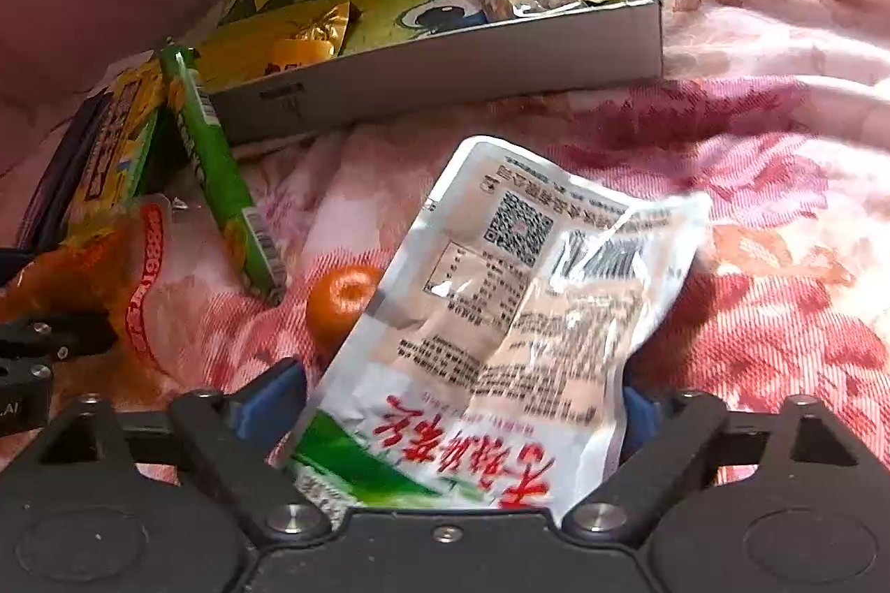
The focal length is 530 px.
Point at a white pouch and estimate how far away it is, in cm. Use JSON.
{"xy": [512, 306], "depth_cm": 14.5}
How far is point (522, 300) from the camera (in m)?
0.15
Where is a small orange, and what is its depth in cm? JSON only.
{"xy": [341, 302], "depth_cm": 15.7}
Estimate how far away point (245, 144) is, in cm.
24.8
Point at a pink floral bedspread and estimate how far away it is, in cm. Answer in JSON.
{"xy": [791, 180], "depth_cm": 17.6}
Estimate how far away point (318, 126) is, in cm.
23.9
